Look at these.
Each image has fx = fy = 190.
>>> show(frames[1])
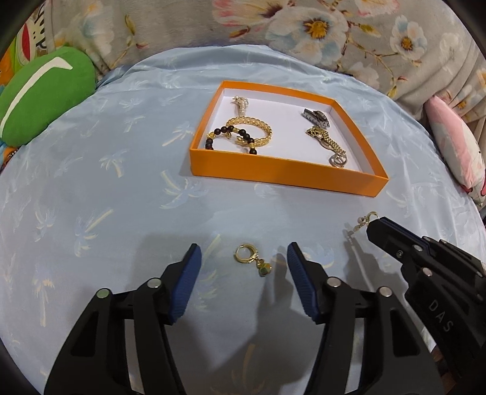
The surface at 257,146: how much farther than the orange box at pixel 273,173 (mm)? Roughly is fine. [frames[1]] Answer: 44 mm.
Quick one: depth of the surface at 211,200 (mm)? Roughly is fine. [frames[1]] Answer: 156 mm.
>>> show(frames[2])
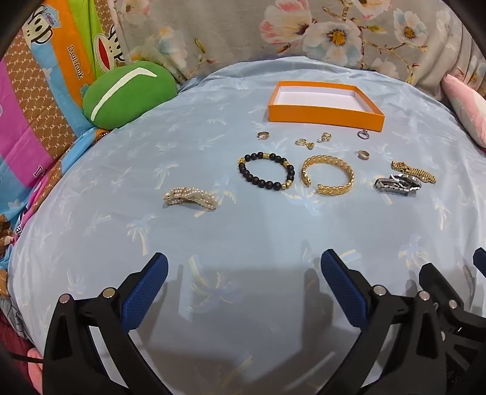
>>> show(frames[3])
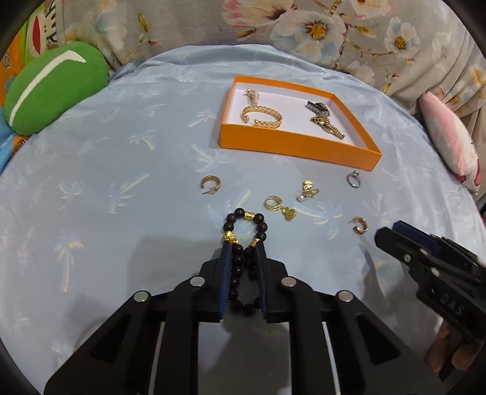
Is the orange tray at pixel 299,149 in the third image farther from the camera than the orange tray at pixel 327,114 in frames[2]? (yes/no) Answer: No.
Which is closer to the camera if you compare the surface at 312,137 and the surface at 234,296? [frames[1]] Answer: The surface at 234,296.
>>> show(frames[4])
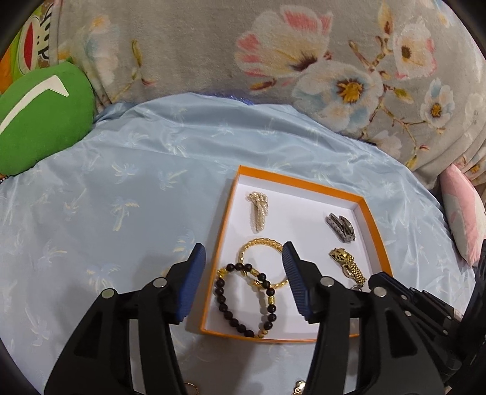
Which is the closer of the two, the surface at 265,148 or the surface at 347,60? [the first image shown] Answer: The surface at 265,148.
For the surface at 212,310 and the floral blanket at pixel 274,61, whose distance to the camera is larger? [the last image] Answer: The floral blanket at pixel 274,61.
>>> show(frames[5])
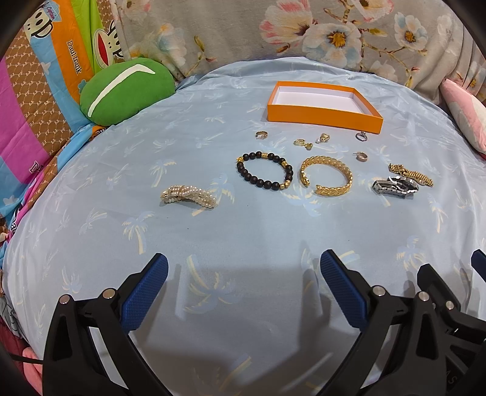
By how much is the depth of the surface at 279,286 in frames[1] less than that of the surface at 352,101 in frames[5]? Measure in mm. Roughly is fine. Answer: 250 mm.
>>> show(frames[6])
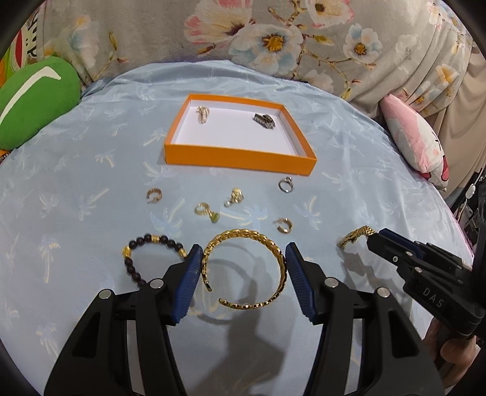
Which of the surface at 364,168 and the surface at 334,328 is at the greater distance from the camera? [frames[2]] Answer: The surface at 364,168.
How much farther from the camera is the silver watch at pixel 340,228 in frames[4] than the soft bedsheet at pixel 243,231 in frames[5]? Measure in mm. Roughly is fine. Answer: 77 mm.
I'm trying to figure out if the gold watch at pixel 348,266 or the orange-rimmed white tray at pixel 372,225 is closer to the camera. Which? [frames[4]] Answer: The gold watch.
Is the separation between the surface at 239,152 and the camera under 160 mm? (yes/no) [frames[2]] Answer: No.
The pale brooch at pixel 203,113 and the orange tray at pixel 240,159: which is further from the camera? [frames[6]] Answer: The pale brooch.
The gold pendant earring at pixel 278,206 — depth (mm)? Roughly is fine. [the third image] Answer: 155 mm.
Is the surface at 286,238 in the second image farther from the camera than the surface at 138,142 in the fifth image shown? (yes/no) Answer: No.
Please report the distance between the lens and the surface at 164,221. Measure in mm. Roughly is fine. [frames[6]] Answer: 173 mm.
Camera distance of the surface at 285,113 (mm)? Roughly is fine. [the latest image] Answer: 363 mm.
